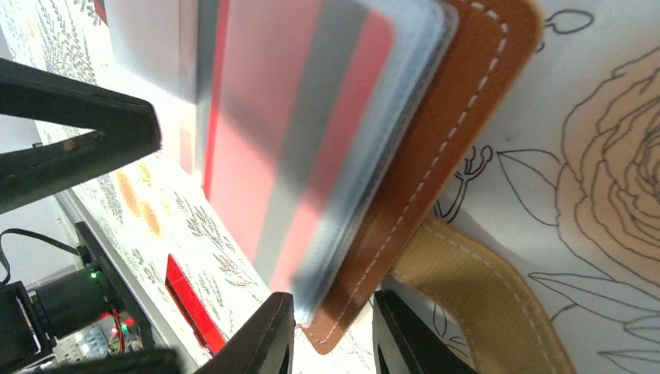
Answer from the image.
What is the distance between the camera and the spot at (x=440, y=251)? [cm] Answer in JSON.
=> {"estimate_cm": 7.4}
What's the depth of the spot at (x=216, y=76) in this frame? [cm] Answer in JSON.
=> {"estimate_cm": 9.3}
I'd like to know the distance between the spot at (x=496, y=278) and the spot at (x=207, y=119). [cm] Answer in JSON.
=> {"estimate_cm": 9.1}
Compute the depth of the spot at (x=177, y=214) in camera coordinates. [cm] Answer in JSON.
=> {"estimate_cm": 19.0}
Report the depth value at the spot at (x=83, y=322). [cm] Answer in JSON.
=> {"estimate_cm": 35.9}
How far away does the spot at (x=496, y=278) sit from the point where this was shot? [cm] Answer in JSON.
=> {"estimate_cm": 6.8}
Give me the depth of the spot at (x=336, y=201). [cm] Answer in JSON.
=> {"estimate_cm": 7.3}
